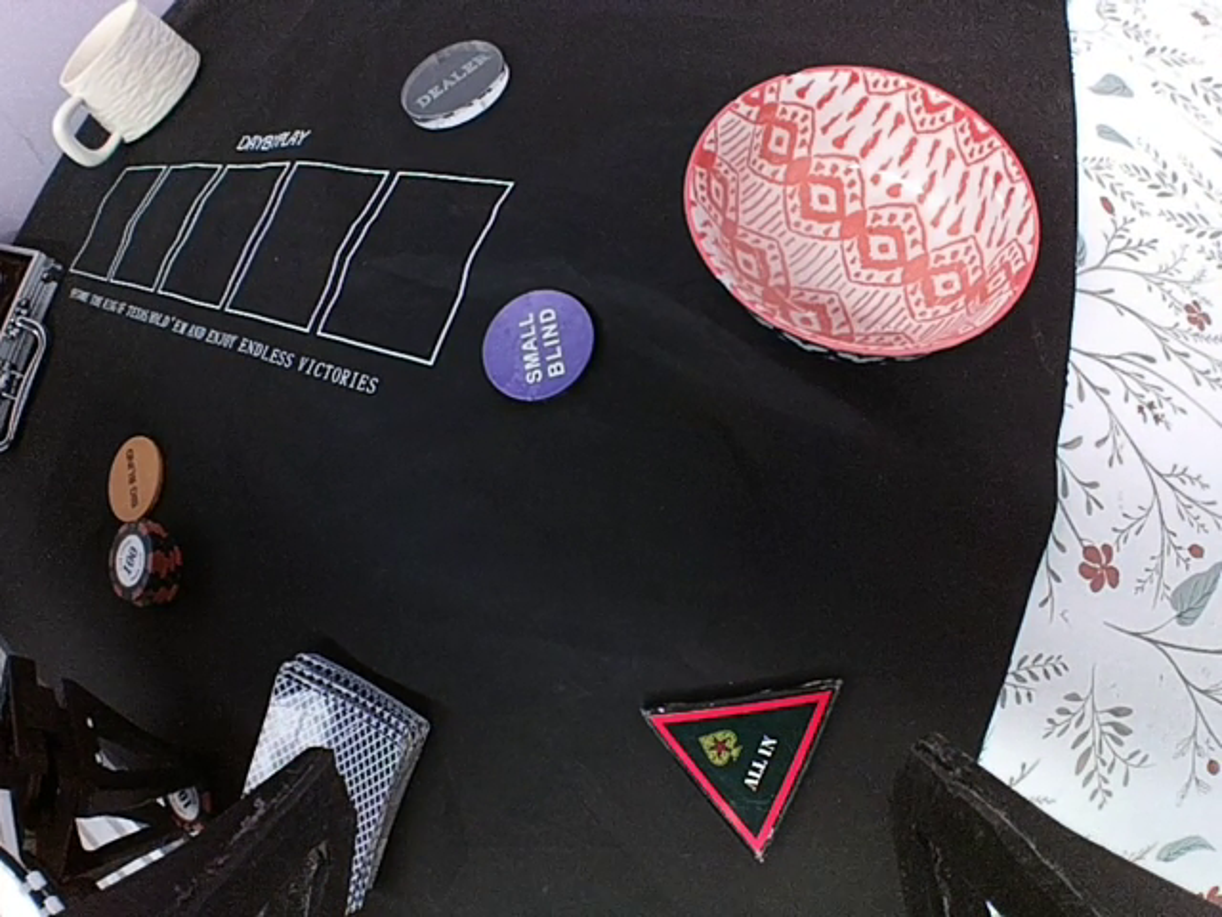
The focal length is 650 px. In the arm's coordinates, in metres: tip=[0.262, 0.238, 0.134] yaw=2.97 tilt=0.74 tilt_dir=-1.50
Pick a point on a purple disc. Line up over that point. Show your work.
Purple disc: at (541, 339)
Where the gripper would land: (697, 704)
Error right in the picture ≈ -0.055 m
Error up in the picture ≈ 0.139 m
Picture right, in the arm's axes = (cos(yaw), sin(yaw)) = (cos(2.97), sin(2.97)) = (-0.985, 0.171)
Picture up, in the arm's axes = (-sin(yaw), cos(yaw)) = (-0.171, -0.985)
Move = error right × picture right + error up × picture up = -0.055 × (-0.985, 0.171) + 0.139 × (-0.171, -0.985) = (0.030, -0.146) m
Target = tip + move = (0.262, 0.238) + (0.030, -0.146) = (0.292, 0.092) m
Length of the move = √(0.030² + (-0.146)²) = 0.149 m
Already lined up (within 0.02 m)? 0.149 ≥ 0.02, so no
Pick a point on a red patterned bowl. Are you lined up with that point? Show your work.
Red patterned bowl: at (863, 211)
Where the gripper would land: (697, 704)
Error right in the picture ≈ 0.077 m
Error up in the picture ≈ 0.177 m
Picture right, in the arm's axes = (cos(yaw), sin(yaw)) = (cos(2.97), sin(2.97)) = (-0.985, 0.171)
Picture up, in the arm's axes = (-sin(yaw), cos(yaw)) = (-0.171, -0.985)
Move = error right × picture right + error up × picture up = 0.077 × (-0.985, 0.171) + 0.177 × (-0.171, -0.985) = (-0.106, -0.161) m
Target = tip + move = (0.262, 0.238) + (-0.106, -0.161) = (0.156, 0.077) m
Length of the move = √((-0.106)² + (-0.161)²) = 0.193 m
Lined up (within 0.02 m)? 0.193 ≥ 0.02, so no
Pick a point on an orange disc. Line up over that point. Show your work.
Orange disc: at (138, 469)
Where the gripper would land: (697, 704)
Error right in the picture ≈ -0.295 m
Error up in the picture ≈ 0.101 m
Picture right, in the arm's axes = (cos(yaw), sin(yaw)) = (cos(2.97), sin(2.97)) = (-0.985, 0.171)
Picture up, in the arm's axes = (-sin(yaw), cos(yaw)) = (-0.171, -0.985)
Move = error right × picture right + error up × picture up = -0.295 × (-0.985, 0.171) + 0.101 × (-0.171, -0.985) = (0.273, -0.150) m
Target = tip + move = (0.262, 0.238) + (0.273, -0.150) = (0.535, 0.088) m
Length of the move = √(0.273² + (-0.150)²) = 0.311 m
Already lined up (within 0.02 m)? 0.311 ≥ 0.02, so no
